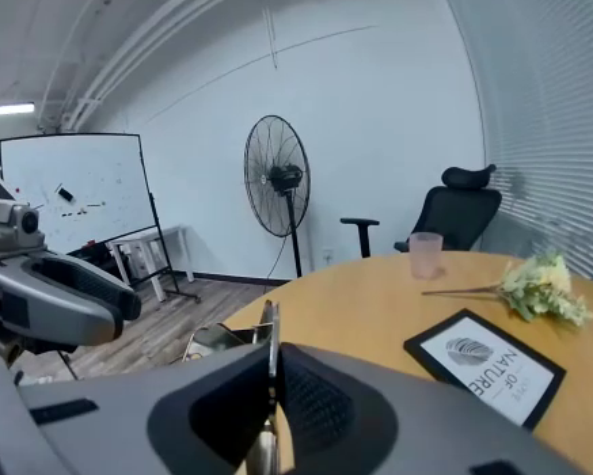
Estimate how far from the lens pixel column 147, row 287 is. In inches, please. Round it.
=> About 94 inches.
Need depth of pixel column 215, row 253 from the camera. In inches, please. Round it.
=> 90 inches, roughly.
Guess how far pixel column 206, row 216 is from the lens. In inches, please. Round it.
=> The camera is 86 inches from pixel column 206, row 216.
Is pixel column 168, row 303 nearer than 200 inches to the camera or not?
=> yes
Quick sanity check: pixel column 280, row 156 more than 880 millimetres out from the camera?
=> yes
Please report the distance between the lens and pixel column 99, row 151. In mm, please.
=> The depth is 1077 millimetres.
